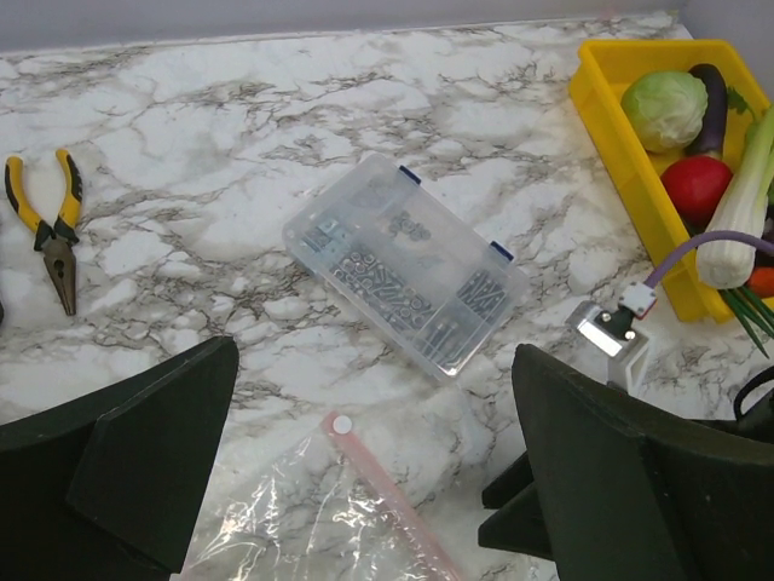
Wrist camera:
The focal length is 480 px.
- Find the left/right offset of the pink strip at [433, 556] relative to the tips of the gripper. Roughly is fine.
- Roughly 4 cm right.
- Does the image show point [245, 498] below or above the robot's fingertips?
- In the image, point [245, 498] is below the robot's fingertips.
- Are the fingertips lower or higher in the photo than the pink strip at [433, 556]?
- In the photo, the fingertips appear higher than the pink strip at [433, 556].
